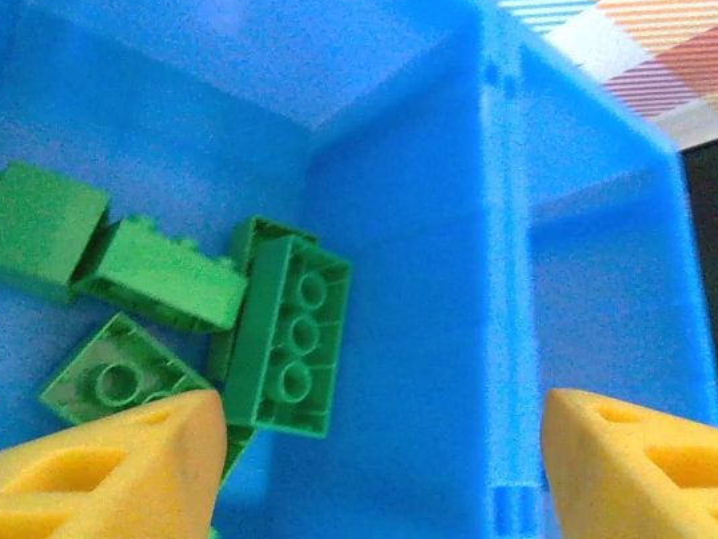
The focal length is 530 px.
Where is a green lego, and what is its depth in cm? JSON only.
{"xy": [40, 218], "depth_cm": 15.3}
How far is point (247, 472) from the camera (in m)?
0.201
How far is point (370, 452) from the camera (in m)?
0.166
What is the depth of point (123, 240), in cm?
15.7
